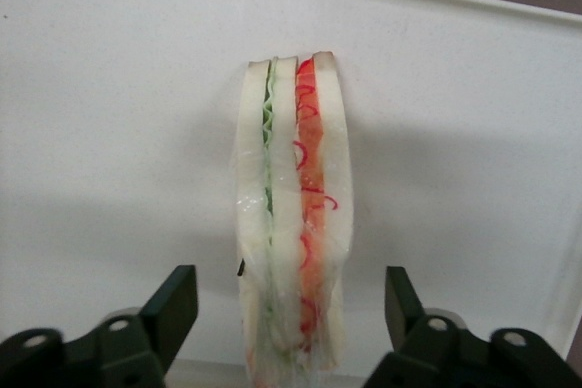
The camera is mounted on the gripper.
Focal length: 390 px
Prompt: Give me the side offset to the tray @ 121,108, measured from the fingertips. Give it in cm.
Response: Something like 9.9 centimeters to the left.

Prompt: In gripper-forward terms, how far away is the tray @ 121,108 from the tips (cm)?
Response: I'd say 6.2 centimeters.

Prompt: In the end effector's frame, what's the up/down move from the current aim to the tray @ 121,108 (cm)?
Response: Jog 6.8 centimeters up.

